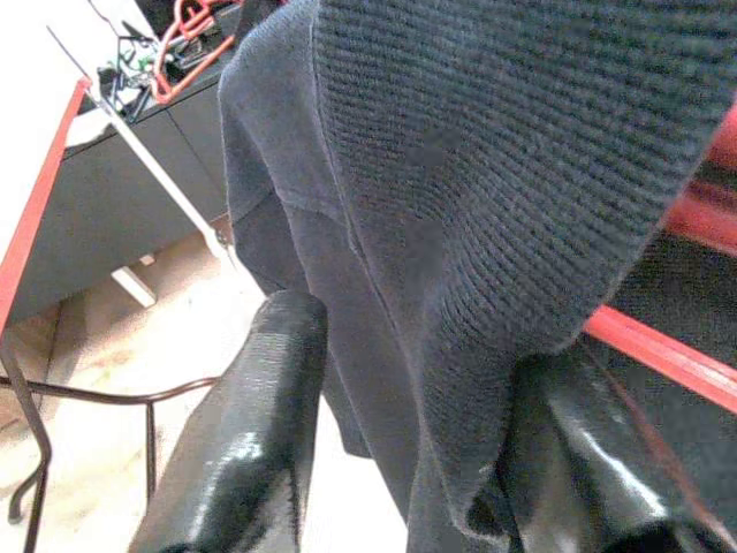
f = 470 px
Q: Depth reading at pixel (365, 227)? (in inches) Use a full sentence.
A: The camera sees pixel (365, 227) at a depth of 3.4in.
Q: Where along the depth axis is pixel (703, 455), counting from the camera? (in inches) Use a full sentence.
A: The camera sees pixel (703, 455) at a depth of 3.9in.
Q: Estimate the distance that separates pixel (472, 508) and pixel (62, 97). (in inches) Use a full sentence.
A: Pixel (62, 97) lies at a distance from pixel (472, 508) of about 33.9in.
Q: How far would I have to move to get from pixel (703, 455) to pixel (389, 230) in a straight line? (in inches) Use a full sentence.
A: The real-world distance between pixel (703, 455) and pixel (389, 230) is approximately 3.3in.
Q: Of pixel (228, 401) and pixel (62, 97), which lies nearer to the camera? Use a full sentence.
A: Of pixel (228, 401) and pixel (62, 97), the lower depth value goes to pixel (228, 401).
Q: Please report the distance between the lens and pixel (389, 230). (in inches) Use a full sentence.
A: Pixel (389, 230) appears at a camera distance of 3.3in.
Q: Please determine how far apart pixel (419, 263) and pixel (228, 401) are. (in inches) Use a full sentence.
A: The distance from pixel (419, 263) to pixel (228, 401) is 1.5in.
